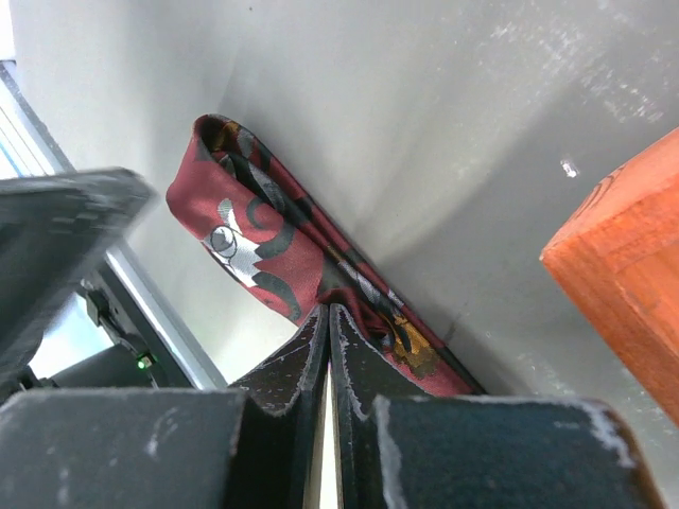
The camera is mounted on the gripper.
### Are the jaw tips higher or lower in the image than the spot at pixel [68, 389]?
higher

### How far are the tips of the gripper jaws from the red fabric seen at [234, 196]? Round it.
2 in

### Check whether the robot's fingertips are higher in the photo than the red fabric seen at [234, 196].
no

